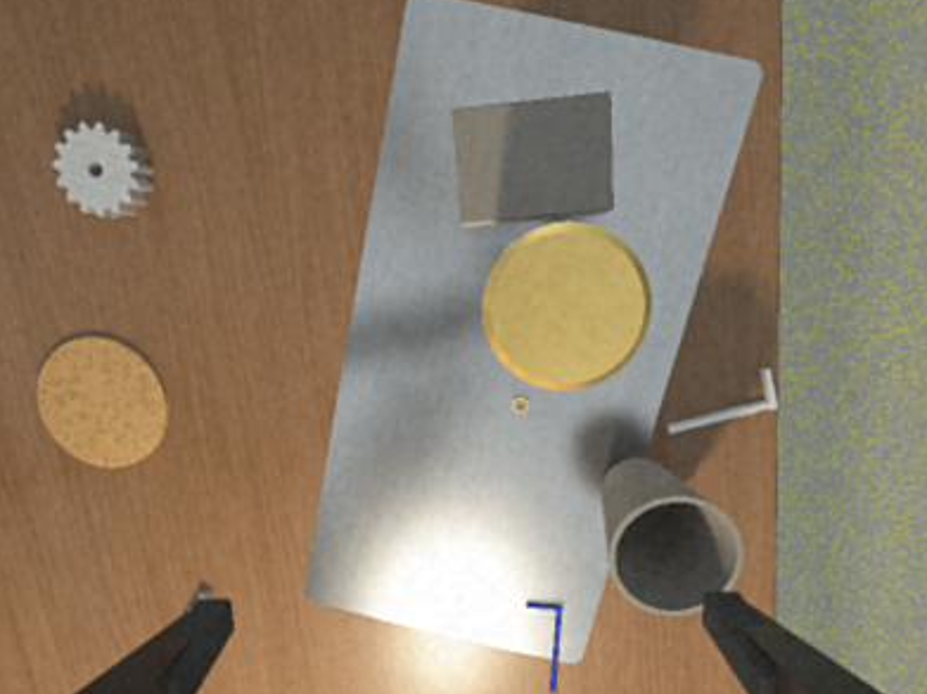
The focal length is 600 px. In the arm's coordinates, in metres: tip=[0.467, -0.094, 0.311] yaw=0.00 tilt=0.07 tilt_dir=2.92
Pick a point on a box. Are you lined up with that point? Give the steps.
Box: pixel (534, 159)
Going straight down, the gripper lands at: (490, 359)
Gap right in the picture ≈ 0.025 m
Gap up in the picture ≈ 0.112 m
Picture right, in the arm's axes = (cos(yaw), sin(yaw)) = (cos(0.00), sin(0.00)) = (1.000, 0.000)
Picture up, in the arm's axes = (-sin(yaw), cos(yaw)) = (0.000, 1.000)
Move = gap right × picture right + gap up × picture up = 0.025 × (1.000, 0.000) + 0.112 × (0.000, 1.000) = (0.025, 0.112) m
Target = tip + move = (0.467, -0.094) + (0.025, 0.112) = (0.492, 0.018) m
Distance to move = √(0.025² + 0.112²) = 0.115 m
Lined up (within 0.02 m)? 0.115 ≥ 0.02, so no
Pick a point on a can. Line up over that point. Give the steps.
Can: pixel (567, 306)
Going straight down, the gripper lands at: (490, 359)
Gap right in the picture ≈ 0.036 m
Gap up in the picture ≈ 0.041 m
Picture right, in the arm's axes = (cos(yaw), sin(yaw)) = (cos(0.00), sin(0.00)) = (1.000, 0.000)
Picture up, in the arm's axes = (-sin(yaw), cos(yaw)) = (0.000, 1.000)
Move = gap right × picture right + gap up × picture up = 0.036 × (1.000, 0.000) + 0.041 × (0.000, 1.000) = (0.036, 0.041) m
Target = tip + move = (0.467, -0.094) + (0.036, 0.041) = (0.503, -0.053) m
Distance to move = √(0.036² + 0.041²) = 0.055 m
Already lined up (within 0.02 m)? 0.055 ≥ 0.02, so no
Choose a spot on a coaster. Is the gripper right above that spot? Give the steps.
Coaster: pixel (103, 401)
Going straight down, the gripper lands at: (490, 359)
Gap right in the picture ≈ -0.259 m
Gap up in the picture ≈ -0.024 m
Picture right, in the arm's axes = (cos(yaw), sin(yaw)) = (cos(0.00), sin(0.00)) = (1.000, 0.000)
Picture up, in the arm's axes = (-sin(yaw), cos(yaw)) = (0.000, 1.000)
Move = gap right × picture right + gap up × picture up = -0.259 × (1.000, 0.000) + (-0.024) × (0.000, 1.000) = (-0.259, -0.024) m
Target = tip + move = (0.467, -0.094) + (-0.259, -0.024) = (0.208, -0.118) m
Distance to move = √((-0.259)² + (-0.024)²) = 0.260 m
Lined up (within 0.02 m)? 0.260 ≥ 0.02, so no
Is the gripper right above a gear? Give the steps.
Gear: pixel (103, 171)
Going straight down, the gripper lands at: (490, 359)
Gap right in the picture ≈ -0.226 m
Gap up in the picture ≈ 0.118 m
Picture right, in the arm's axes = (cos(yaw), sin(yaw)) = (cos(0.00), sin(0.00)) = (1.000, 0.000)
Picture up, in the arm's axes = (-sin(yaw), cos(yaw)) = (0.000, 1.000)
Move = gap right × picture right + gap up × picture up = -0.226 × (1.000, 0.000) + 0.118 × (0.000, 1.000) = (-0.226, 0.118) m
Target = tip + move = (0.467, -0.094) + (-0.226, 0.118) = (0.241, 0.024) m
Distance to move = √((-0.226)² + 0.118²) = 0.255 m
Lined up (within 0.02 m)? 0.255 ≥ 0.02, so no
